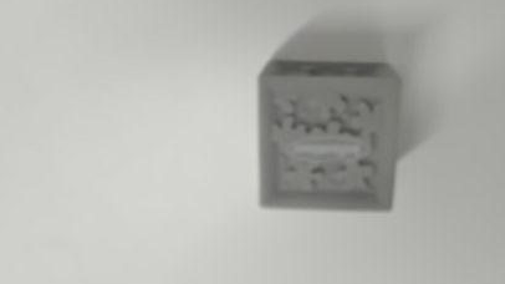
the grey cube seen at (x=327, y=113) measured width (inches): 2.1
